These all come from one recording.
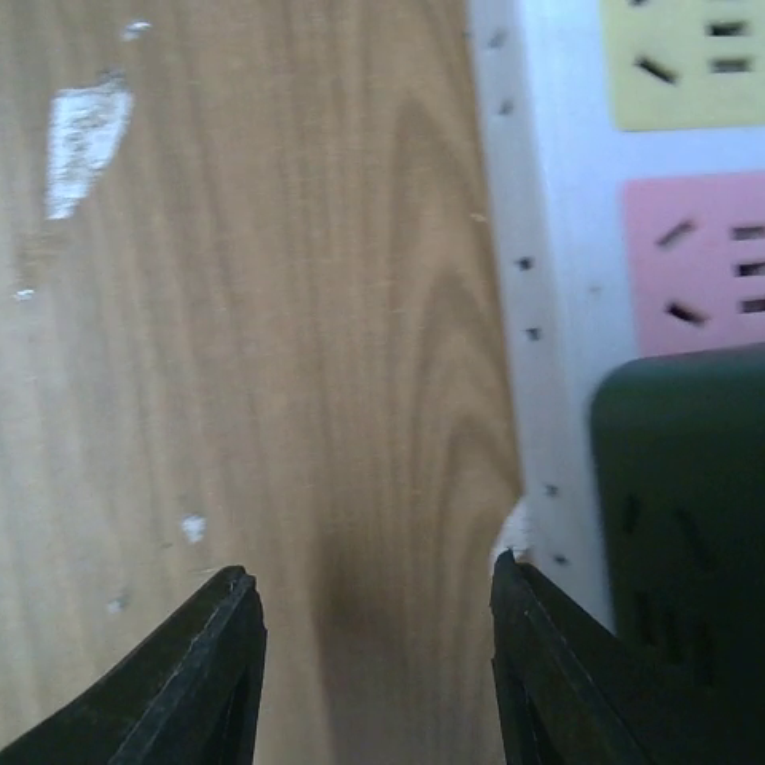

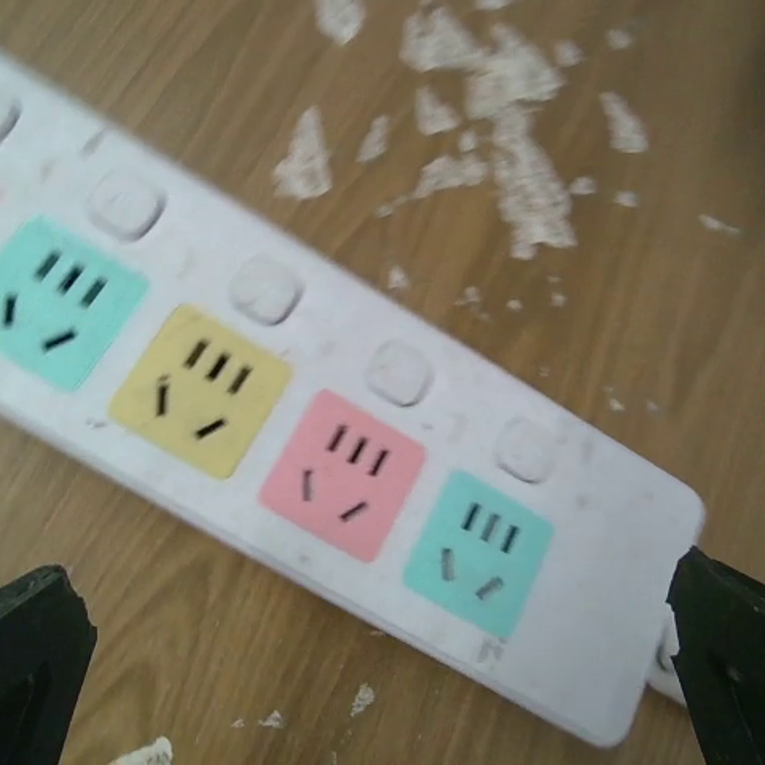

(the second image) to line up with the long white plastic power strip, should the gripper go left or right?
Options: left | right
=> left
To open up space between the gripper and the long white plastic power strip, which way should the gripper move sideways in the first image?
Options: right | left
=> left
